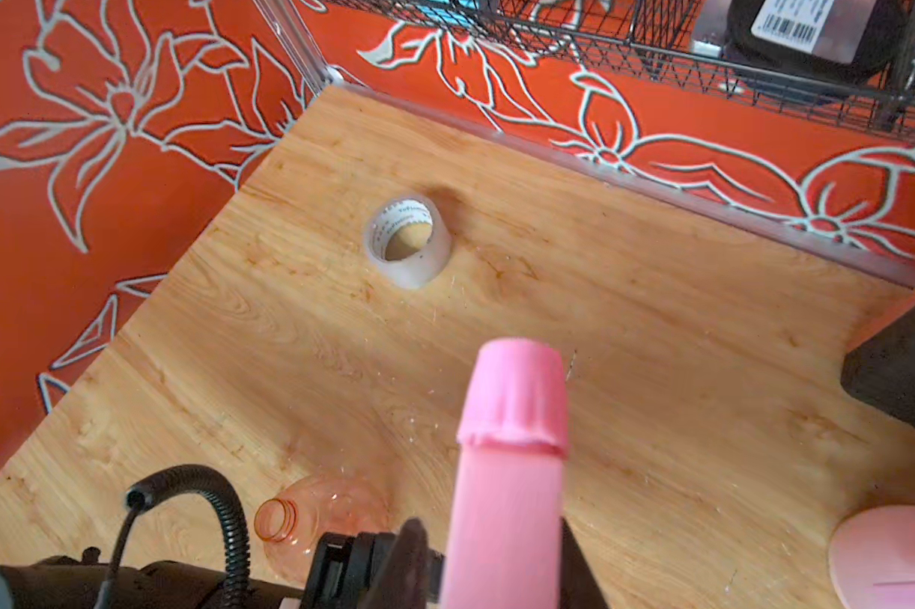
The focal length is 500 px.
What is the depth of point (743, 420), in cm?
44.0
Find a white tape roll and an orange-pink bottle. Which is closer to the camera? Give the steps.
White tape roll: at (409, 271), depth ≈ 56.2 cm
Orange-pink bottle: at (324, 502), depth ≈ 47.6 cm
Depths: 47.6 < 56.2
Answer: orange-pink bottle
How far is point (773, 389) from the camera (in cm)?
44.7
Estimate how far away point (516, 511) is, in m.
0.072
